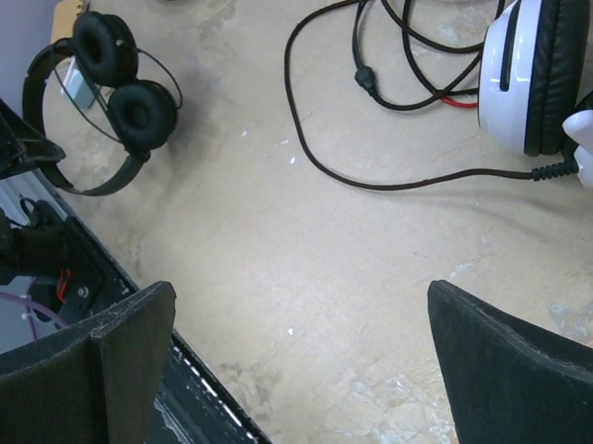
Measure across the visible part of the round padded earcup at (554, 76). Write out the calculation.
True size ≈ 2.4 cm
Edge pixels: (533, 74), (579, 80)
Size in the image = √((579 - 533)² + (80 - 74)²) = 46 px
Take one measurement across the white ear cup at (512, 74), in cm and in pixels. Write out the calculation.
True size ≈ 3.0 cm
Edge pixels: (481, 71), (531, 77)
Size in the image = √((531 - 481)² + (77 - 71)²) = 50 px
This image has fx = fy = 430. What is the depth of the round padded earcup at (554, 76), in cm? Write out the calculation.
Depth = focal length · true size / size in the image = 430 · 2.4 / 46 = 22.4 cm
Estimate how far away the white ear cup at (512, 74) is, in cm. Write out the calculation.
Depth = focal length · true size / size in the image = 430 · 3.0 / 50 = 25.8 cm
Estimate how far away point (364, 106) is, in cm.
38.8
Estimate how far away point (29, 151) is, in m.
0.449
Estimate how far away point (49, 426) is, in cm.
7.6
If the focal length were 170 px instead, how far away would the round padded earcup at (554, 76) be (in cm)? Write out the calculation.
Depth = focal length · true size / size in the image = 170 · 2.4 / 46 = 8.9 cm
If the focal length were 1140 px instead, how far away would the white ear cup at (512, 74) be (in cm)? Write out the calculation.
Depth = focal length · true size / size in the image = 1140 · 3.0 / 50 = 68.4 cm
